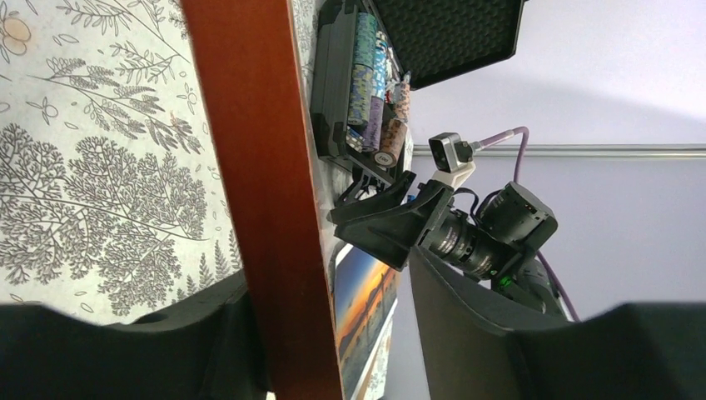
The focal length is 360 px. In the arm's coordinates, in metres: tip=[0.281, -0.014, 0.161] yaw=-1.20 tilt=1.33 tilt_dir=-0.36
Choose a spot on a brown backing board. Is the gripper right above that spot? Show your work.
Brown backing board: at (241, 29)
Going straight down, the gripper lands at: (96, 230)
Gap right in the image ≈ -0.086 m (measured parallel to the ground, though from here the point appears right of the landing spot)
Gap up in the image ≈ 0.054 m
Image right, in the arm's axes = (cos(yaw), sin(yaw)) = (cos(-1.20), sin(-1.20)) = (0.362, -0.932)
Image up, in the arm's axes = (-sin(yaw), cos(yaw)) = (0.932, 0.362)
Move = gap right × image right + gap up × image up = -0.086 × (0.362, -0.932) + 0.054 × (0.932, 0.362) = (0.019, 0.100) m
New position = tip + move = (0.281, -0.014) + (0.019, 0.100) = (0.300, 0.086) m
Length of the move = √(0.019² + 0.100²) = 0.102 m
Lined up (within 0.02 m)? 0.102 ≥ 0.02, so no
